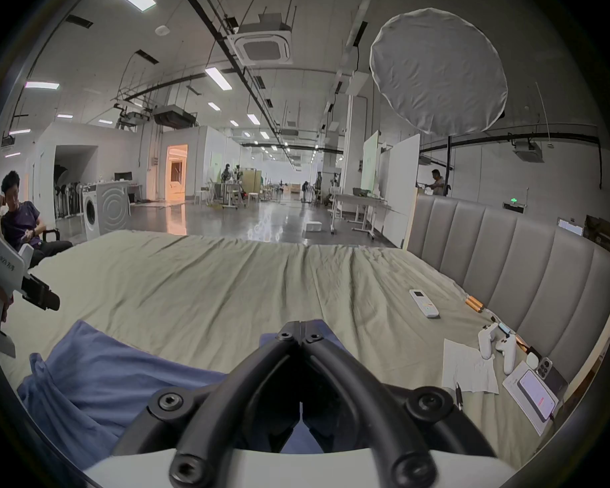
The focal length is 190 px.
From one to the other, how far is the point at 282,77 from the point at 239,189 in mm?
4312

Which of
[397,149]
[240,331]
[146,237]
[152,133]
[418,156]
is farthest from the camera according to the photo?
[152,133]

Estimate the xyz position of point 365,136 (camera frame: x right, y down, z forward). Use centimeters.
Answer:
(193.8, -341.4, 523.4)

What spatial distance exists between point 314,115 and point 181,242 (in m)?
7.98

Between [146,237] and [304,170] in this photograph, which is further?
[304,170]

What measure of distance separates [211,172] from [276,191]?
2698 mm

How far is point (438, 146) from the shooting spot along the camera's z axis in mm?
6316

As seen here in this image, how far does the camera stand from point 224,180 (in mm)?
5757

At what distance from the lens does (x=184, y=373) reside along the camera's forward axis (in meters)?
0.22

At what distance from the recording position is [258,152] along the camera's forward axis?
22.428 ft

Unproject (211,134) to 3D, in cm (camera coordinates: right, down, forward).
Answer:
(-358.6, -419.9, 588.3)

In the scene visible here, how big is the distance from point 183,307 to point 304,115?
8.45 meters

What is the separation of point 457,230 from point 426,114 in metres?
0.77

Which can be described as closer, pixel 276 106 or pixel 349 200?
pixel 349 200

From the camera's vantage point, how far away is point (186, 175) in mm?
5953

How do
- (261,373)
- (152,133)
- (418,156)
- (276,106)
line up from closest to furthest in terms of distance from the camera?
(261,373) → (418,156) → (152,133) → (276,106)

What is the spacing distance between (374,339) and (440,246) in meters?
0.64

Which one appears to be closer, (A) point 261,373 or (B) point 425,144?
(A) point 261,373

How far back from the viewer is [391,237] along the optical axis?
299.5 centimetres

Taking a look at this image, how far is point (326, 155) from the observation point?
269.35 inches

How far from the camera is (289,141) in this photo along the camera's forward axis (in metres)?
7.15

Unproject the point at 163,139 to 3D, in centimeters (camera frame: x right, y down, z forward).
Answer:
(-556.3, -410.9, 531.4)

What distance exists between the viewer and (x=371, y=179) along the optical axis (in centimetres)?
370.4
